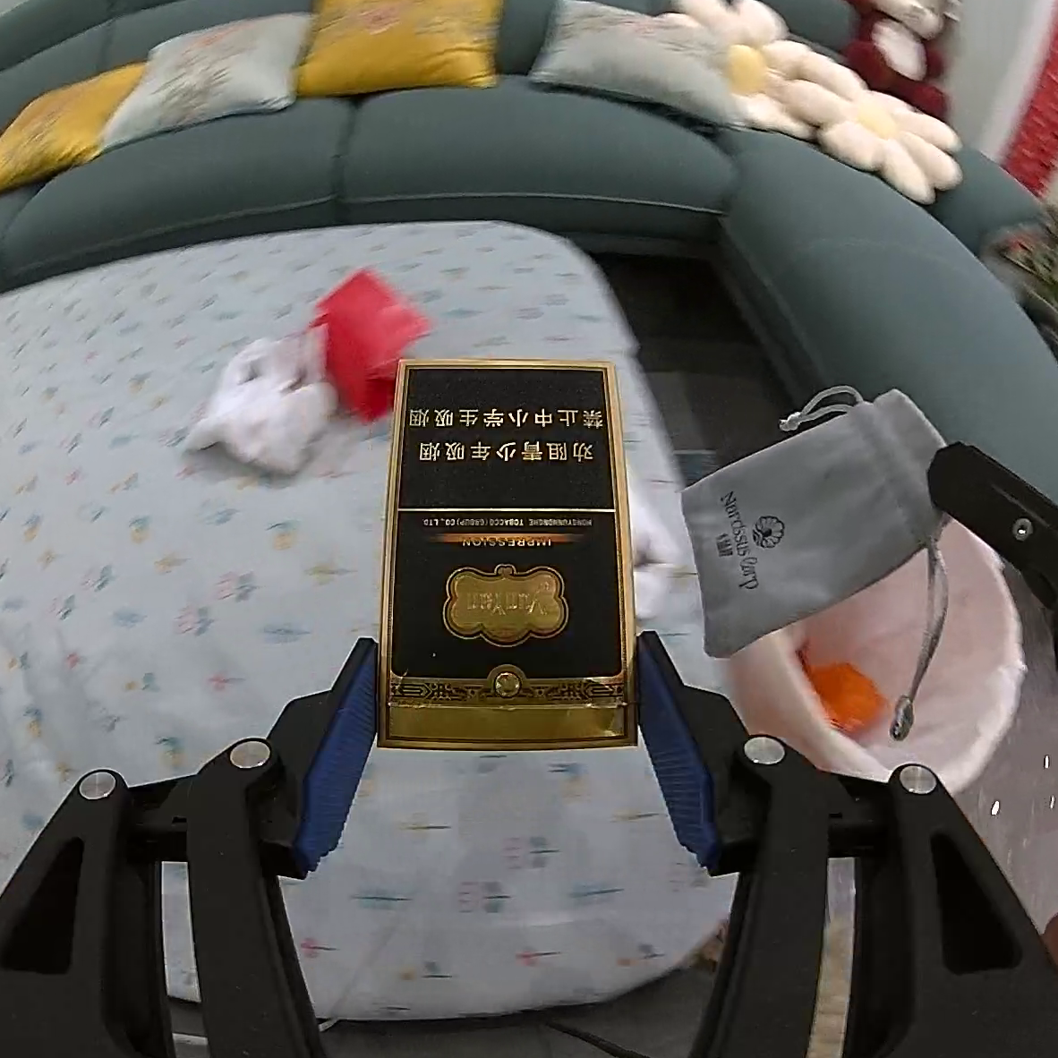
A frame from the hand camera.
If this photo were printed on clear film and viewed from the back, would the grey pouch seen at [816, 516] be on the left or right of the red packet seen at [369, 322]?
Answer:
left
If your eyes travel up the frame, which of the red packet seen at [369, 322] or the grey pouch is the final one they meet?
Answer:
the red packet
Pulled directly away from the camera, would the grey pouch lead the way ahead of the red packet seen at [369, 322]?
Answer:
no
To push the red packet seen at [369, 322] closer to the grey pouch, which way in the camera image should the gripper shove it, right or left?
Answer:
right
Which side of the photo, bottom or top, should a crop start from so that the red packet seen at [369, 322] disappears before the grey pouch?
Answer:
top
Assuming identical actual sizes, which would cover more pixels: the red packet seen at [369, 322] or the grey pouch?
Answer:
the grey pouch
